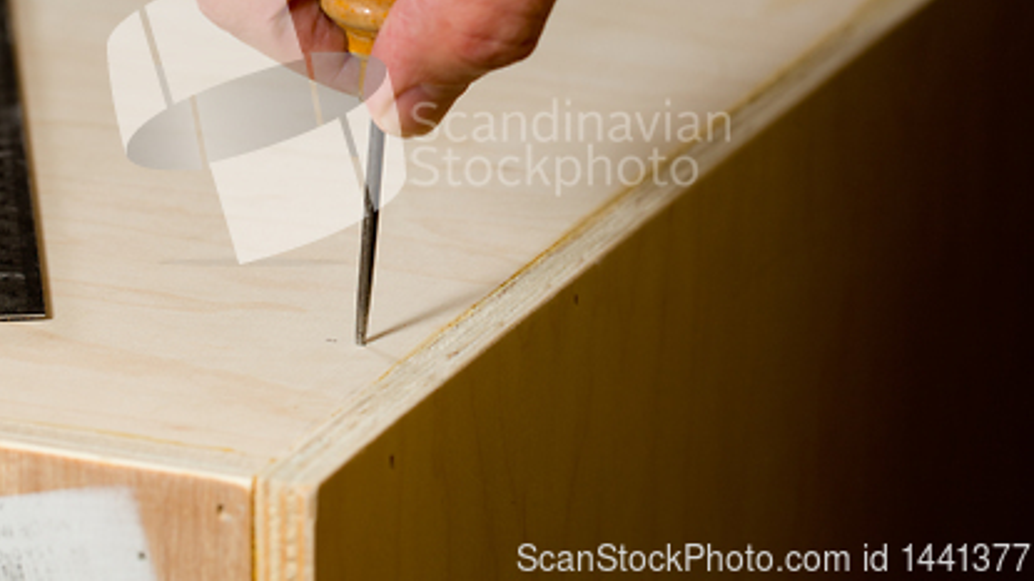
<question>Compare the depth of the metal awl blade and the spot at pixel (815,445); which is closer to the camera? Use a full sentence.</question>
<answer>Of the metal awl blade and the spot at pixel (815,445), the one in front from the camera's view is the metal awl blade.</answer>
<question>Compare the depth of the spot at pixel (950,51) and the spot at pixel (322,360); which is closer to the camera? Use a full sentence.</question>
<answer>Of the spot at pixel (950,51) and the spot at pixel (322,360), the one in front from the camera's view is the spot at pixel (322,360).</answer>
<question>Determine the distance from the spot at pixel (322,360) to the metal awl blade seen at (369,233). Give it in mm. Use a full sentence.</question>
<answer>The 3D distance between the spot at pixel (322,360) and the metal awl blade seen at (369,233) comes to 29 mm.</answer>
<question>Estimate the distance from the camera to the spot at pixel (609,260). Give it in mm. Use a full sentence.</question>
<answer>The spot at pixel (609,260) sits 576 mm from the camera.</answer>
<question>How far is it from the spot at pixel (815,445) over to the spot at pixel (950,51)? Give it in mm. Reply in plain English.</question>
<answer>Straight-line distance, the spot at pixel (815,445) to the spot at pixel (950,51): 150 mm.</answer>
